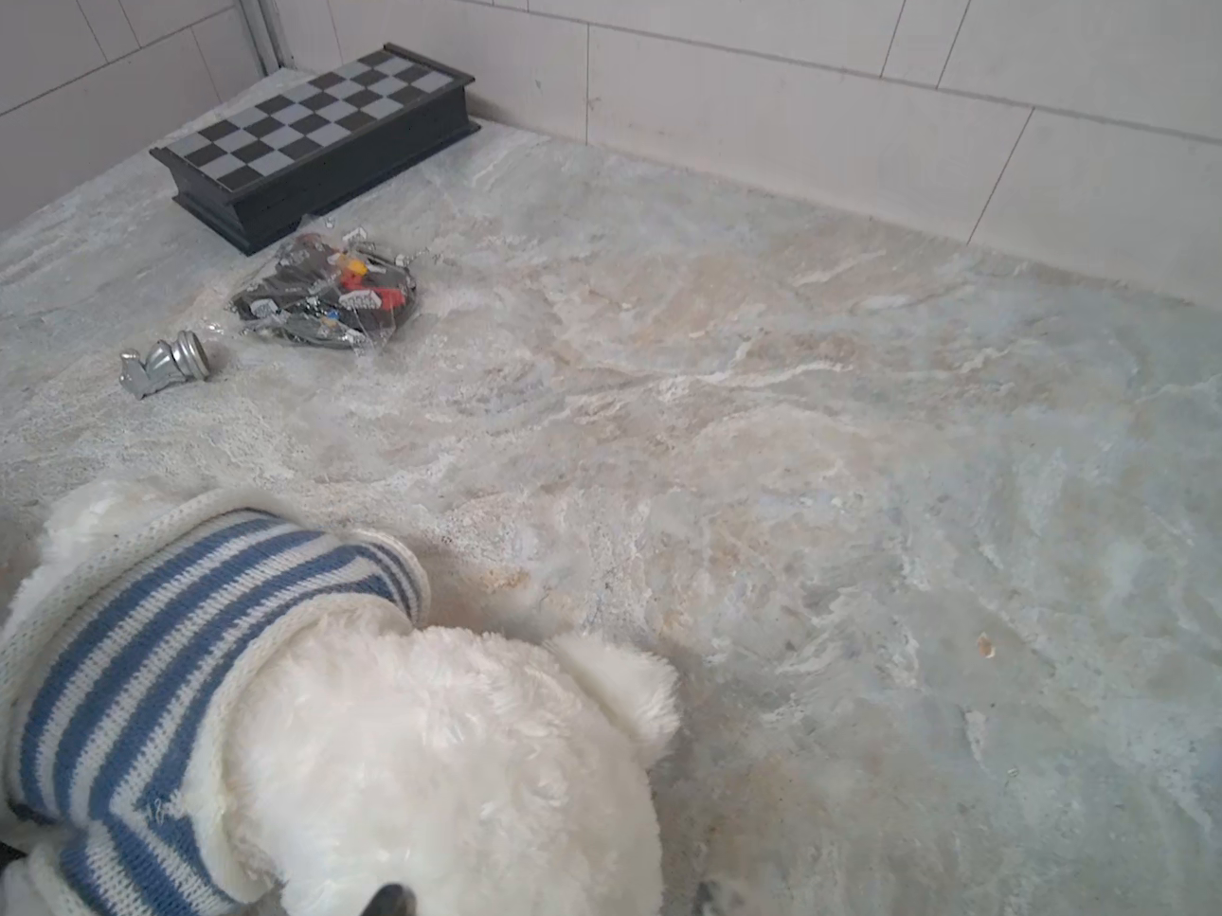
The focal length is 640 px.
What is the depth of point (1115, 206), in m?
0.417
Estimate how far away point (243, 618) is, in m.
0.192
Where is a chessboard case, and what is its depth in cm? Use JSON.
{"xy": [255, 178], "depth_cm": 48.5}
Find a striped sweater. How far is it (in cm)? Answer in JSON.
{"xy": [122, 672], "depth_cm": 19.0}
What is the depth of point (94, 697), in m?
0.189
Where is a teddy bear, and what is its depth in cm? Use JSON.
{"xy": [236, 723], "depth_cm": 18.2}
